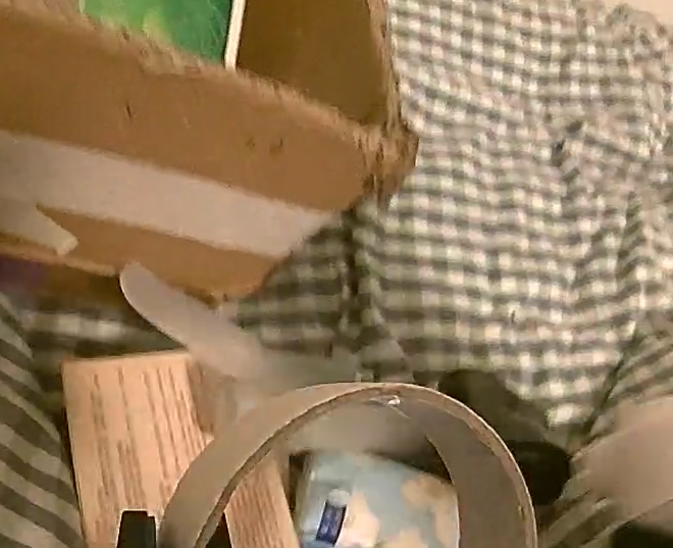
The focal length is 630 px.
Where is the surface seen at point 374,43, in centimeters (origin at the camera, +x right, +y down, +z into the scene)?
(1.8, -9.0, 23.2)

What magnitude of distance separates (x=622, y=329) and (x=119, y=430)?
29.2 centimetres

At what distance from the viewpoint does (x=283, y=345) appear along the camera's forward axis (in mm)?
279

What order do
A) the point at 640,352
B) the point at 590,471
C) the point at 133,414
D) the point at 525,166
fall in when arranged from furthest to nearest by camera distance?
the point at 525,166 > the point at 640,352 > the point at 590,471 > the point at 133,414

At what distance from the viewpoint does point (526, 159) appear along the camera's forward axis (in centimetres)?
42.4

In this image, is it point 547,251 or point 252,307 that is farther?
point 547,251

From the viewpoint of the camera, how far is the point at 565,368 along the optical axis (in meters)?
0.321

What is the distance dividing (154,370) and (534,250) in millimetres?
247

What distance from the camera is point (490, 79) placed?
0.447m

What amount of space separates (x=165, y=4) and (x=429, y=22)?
0.252 m

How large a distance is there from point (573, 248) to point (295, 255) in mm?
192

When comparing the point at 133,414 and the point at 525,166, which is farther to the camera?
the point at 525,166

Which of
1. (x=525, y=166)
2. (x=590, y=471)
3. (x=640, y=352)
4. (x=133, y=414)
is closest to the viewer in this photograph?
(x=133, y=414)

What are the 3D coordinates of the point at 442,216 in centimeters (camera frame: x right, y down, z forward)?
(6.3, -3.4, 36.3)

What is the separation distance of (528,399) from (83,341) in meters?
0.212

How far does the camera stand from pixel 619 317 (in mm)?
356

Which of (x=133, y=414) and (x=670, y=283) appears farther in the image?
(x=670, y=283)

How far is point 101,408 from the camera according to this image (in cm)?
21.2

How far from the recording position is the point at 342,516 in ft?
0.722

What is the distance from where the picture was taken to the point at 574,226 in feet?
1.309

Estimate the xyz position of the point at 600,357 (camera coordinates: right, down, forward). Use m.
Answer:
(0.153, 0.042, 0.333)

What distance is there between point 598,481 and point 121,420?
0.210 m

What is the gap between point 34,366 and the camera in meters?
0.216
